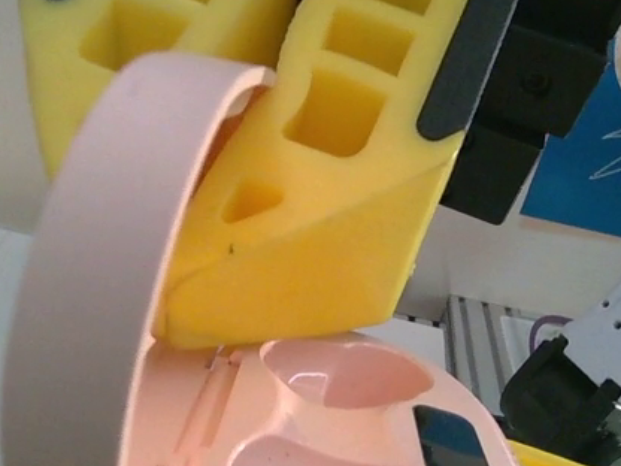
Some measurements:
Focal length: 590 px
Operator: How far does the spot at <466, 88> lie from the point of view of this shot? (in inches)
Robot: I'd say 2.8 inches.
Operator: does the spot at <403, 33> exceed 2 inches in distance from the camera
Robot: Yes.
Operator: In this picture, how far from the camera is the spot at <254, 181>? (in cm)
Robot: Maybe 6.3 centimetres.
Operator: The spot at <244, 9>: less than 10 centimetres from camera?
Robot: Yes.
